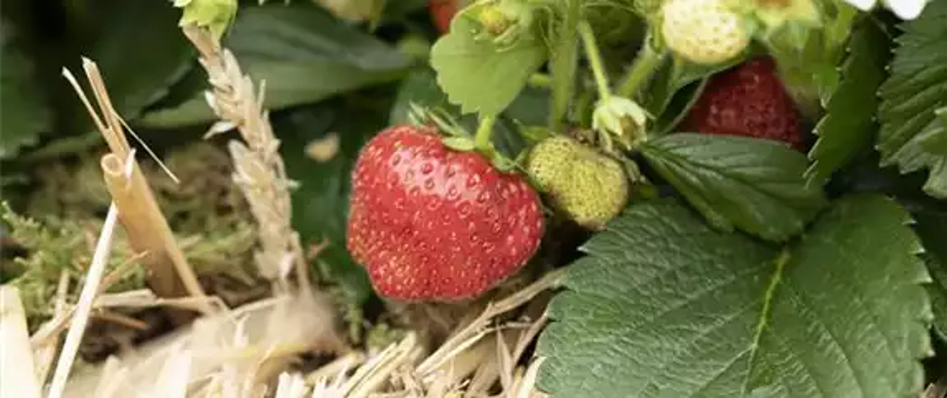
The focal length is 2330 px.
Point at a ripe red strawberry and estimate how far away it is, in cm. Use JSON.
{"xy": [438, 218], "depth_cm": 47.3}
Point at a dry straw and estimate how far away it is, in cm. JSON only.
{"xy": [253, 156], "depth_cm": 50.7}
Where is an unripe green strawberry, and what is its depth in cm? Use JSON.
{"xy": [579, 180], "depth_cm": 48.2}
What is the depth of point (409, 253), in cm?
48.1
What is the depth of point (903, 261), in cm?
46.5
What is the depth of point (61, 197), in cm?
56.0
